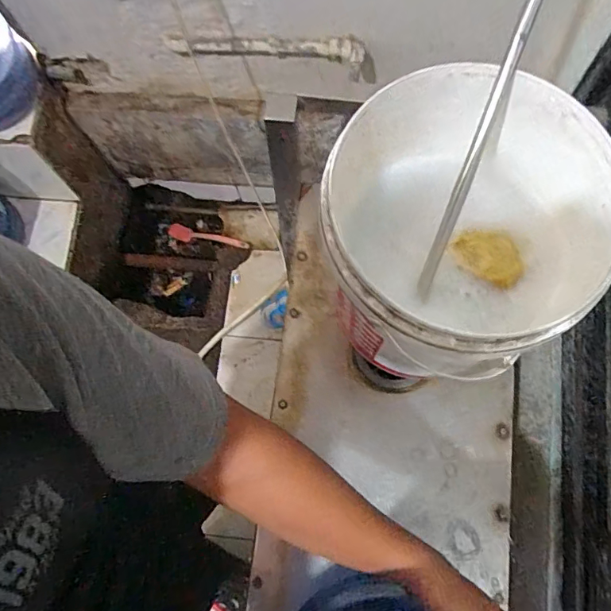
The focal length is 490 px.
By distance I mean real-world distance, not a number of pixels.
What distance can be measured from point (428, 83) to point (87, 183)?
3.487 ft

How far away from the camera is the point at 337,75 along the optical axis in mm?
1103

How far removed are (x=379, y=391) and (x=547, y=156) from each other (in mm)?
384

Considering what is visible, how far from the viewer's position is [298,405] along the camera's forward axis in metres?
0.724

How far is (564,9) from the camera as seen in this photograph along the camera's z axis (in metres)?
0.933

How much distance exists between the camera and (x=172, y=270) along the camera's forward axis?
64.28 inches

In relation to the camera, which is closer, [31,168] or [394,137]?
[394,137]

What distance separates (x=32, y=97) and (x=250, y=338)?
76.3 cm

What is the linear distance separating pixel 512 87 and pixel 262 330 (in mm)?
1031

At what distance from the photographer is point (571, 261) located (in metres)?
0.559

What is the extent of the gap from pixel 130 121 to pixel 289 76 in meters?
0.416

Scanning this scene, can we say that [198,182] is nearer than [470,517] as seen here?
No

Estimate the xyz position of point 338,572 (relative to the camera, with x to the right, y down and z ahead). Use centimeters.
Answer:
(4.6, 37.7, 65.1)

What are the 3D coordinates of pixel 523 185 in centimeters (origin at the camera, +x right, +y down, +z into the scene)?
(27.2, -14.7, 61.2)

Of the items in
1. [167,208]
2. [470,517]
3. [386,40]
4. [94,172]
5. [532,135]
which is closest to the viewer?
[532,135]

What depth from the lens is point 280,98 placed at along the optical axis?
119.5cm

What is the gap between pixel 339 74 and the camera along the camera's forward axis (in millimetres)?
1097

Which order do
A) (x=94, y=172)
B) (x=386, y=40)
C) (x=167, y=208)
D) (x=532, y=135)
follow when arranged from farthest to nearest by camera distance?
(x=167, y=208), (x=94, y=172), (x=386, y=40), (x=532, y=135)

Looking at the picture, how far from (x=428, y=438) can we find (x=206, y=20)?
912 millimetres

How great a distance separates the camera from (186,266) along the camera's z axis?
64.05 inches

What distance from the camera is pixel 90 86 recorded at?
47.38 inches

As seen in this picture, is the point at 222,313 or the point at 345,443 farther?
the point at 222,313

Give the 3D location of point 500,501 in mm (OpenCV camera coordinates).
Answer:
(281, 284, 668)
